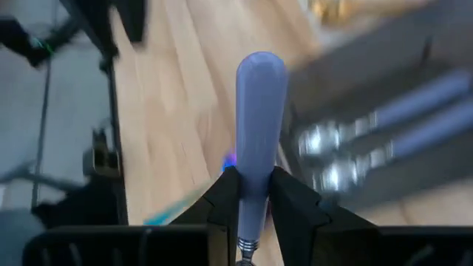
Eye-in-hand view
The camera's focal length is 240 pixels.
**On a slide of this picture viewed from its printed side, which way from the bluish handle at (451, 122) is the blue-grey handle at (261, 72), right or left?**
left

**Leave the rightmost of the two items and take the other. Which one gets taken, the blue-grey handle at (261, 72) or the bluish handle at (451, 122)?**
the blue-grey handle

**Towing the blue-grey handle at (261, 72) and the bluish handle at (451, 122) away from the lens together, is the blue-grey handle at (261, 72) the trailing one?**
yes

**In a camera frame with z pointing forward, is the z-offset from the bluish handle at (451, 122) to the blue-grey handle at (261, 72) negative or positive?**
negative

